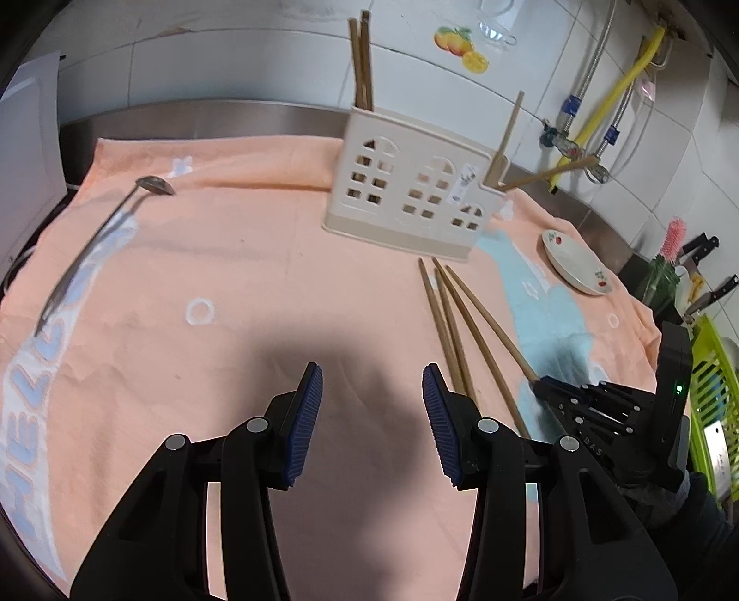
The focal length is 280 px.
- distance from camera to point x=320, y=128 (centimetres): 33.2
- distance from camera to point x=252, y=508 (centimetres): 4.6
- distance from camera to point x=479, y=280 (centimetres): 34.3
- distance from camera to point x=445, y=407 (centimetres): 8.8
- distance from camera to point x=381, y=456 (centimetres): 16.7
